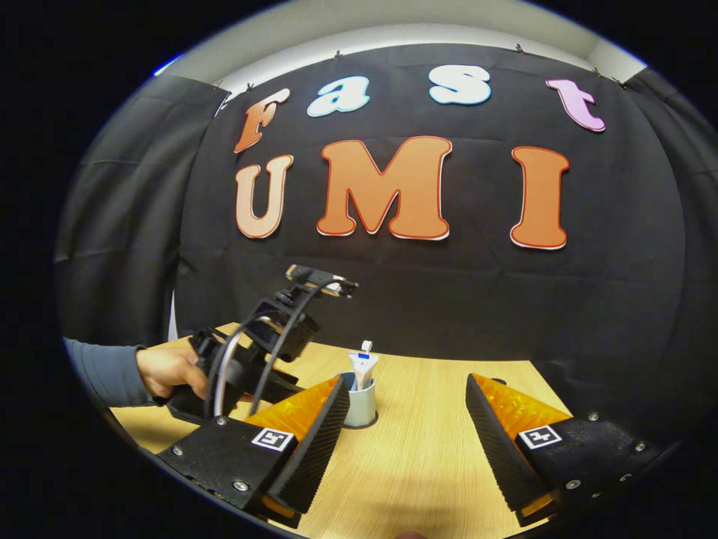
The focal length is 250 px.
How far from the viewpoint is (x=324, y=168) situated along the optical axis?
621 millimetres

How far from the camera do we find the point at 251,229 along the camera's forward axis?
0.766m

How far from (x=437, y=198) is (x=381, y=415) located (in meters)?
0.537

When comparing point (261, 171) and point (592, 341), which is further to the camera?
point (261, 171)

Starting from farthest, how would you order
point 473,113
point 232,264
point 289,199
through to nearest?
point 232,264
point 289,199
point 473,113

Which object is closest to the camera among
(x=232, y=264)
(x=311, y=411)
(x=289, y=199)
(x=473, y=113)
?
(x=311, y=411)

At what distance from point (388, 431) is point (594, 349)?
630mm

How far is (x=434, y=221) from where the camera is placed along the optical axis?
0.527 meters

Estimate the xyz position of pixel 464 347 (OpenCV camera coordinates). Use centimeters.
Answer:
(26.9, 23.5, 55.1)

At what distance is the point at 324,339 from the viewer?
712 millimetres

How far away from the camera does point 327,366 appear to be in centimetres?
56.1

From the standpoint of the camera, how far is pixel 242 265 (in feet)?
2.651

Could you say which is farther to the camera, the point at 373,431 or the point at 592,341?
the point at 592,341

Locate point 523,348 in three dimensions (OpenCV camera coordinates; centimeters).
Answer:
(42.2, 23.9, 48.5)

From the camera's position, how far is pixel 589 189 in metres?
0.345

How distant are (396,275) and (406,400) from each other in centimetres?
33.6

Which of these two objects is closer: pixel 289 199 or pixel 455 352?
pixel 455 352

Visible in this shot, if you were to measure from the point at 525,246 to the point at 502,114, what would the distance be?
410 millimetres

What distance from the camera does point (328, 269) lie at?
666 millimetres

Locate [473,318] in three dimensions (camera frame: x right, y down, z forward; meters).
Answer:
(0.281, 0.139, 0.530)

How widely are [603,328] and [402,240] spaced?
645mm

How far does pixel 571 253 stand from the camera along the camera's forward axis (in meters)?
0.400

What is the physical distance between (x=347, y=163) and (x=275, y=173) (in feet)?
0.878
